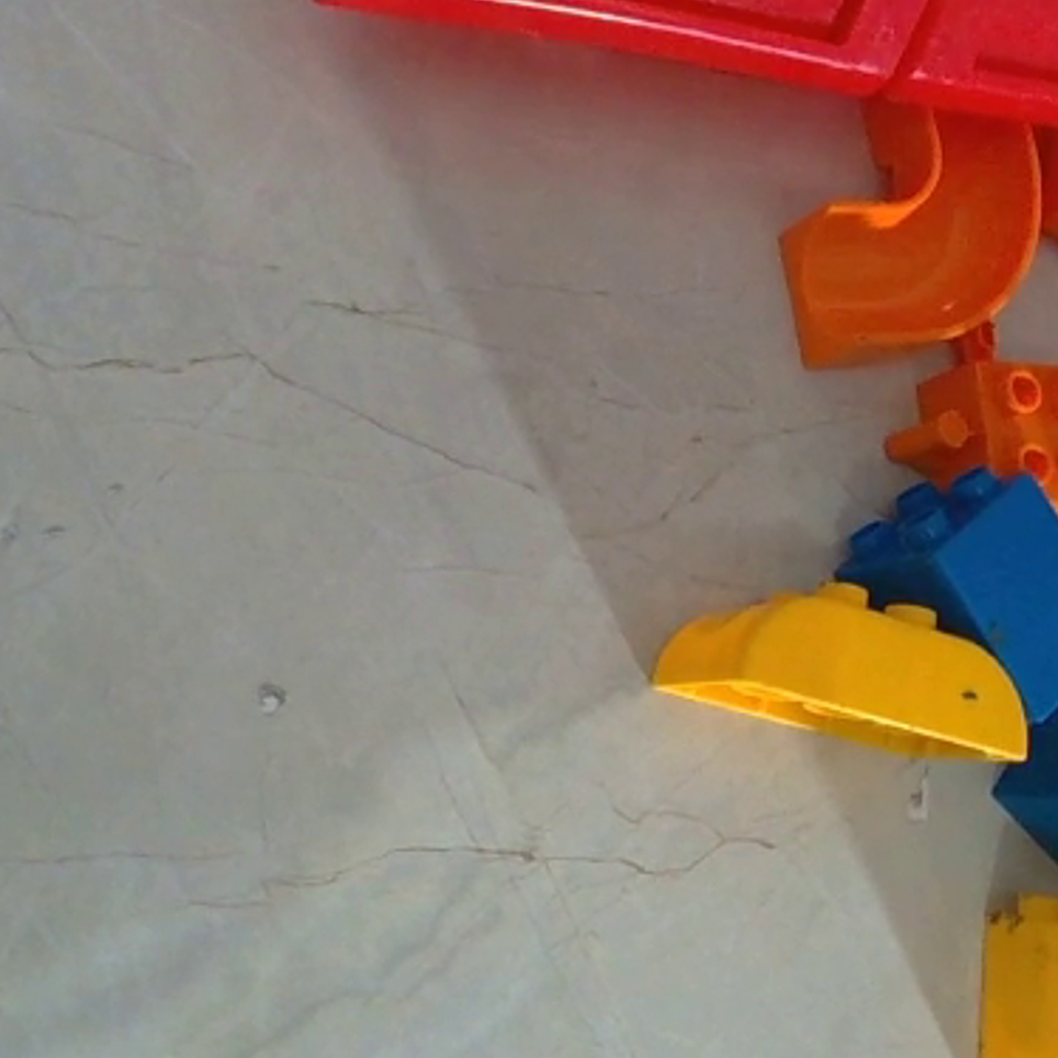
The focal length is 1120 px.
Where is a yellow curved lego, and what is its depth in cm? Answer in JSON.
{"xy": [821, 660], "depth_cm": 19.2}
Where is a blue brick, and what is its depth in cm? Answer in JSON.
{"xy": [985, 553], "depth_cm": 21.1}
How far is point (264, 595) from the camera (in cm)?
19.2
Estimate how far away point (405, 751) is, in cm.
19.5
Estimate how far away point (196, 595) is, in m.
0.187
